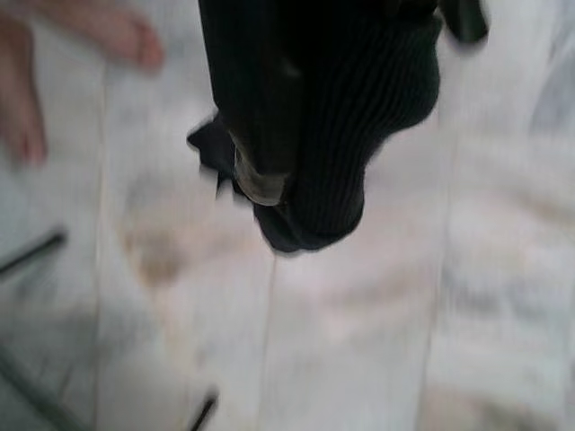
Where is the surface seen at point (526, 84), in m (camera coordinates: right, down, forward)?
(0.423, -0.243, 0.631)

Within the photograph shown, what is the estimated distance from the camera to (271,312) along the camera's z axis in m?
0.67

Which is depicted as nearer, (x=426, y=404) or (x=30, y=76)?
(x=30, y=76)

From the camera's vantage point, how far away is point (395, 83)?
6.1 cm

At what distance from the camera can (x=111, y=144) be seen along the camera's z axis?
60.3 centimetres

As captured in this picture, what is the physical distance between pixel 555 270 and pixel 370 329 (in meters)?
0.38

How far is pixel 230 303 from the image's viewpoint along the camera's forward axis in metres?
0.66

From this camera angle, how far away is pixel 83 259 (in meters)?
0.64

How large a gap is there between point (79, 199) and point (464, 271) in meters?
0.72

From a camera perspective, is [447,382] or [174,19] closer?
[174,19]

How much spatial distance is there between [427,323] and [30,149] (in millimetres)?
766

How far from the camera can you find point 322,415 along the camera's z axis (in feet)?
2.29

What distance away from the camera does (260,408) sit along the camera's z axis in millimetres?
691

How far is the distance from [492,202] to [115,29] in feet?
2.35

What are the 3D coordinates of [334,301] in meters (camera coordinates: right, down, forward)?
(0.086, 0.151, 0.673)

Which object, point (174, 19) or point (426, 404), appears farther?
point (426, 404)

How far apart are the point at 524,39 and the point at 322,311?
0.60 metres

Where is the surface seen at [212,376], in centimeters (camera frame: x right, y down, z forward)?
(-14.7, 29.8, 68.0)

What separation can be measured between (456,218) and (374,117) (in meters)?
0.67

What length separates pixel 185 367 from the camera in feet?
2.22

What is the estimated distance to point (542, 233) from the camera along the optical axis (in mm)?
679
